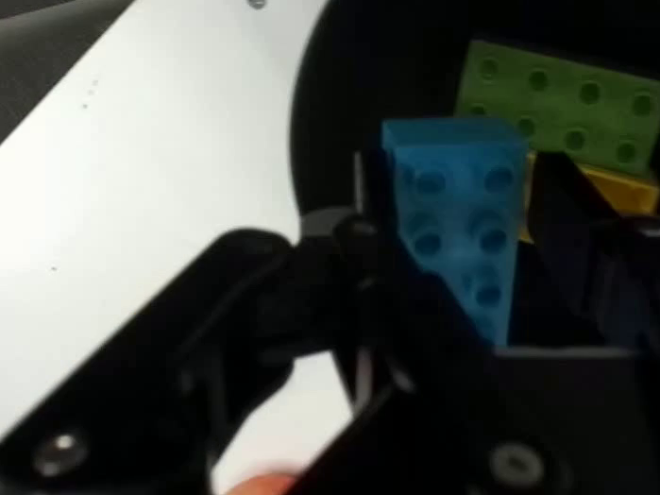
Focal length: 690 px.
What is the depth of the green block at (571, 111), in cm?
21.5
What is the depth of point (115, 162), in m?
0.316
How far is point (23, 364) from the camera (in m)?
0.380
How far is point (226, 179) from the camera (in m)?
0.301
